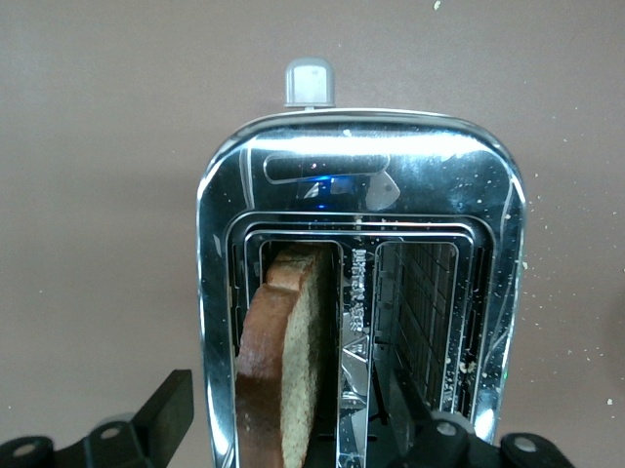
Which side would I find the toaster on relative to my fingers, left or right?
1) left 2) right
2) right
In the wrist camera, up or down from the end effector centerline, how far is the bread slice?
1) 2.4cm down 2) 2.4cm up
2) 2.4cm up
